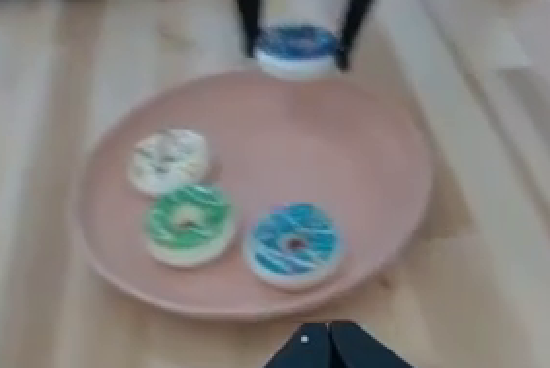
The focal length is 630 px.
If the camera pans steadily, which direction, right or left, keeps the green-iced donut in view the longest?

left

To centre the green-iced donut, which direction would be productive to pan, left or right?

left

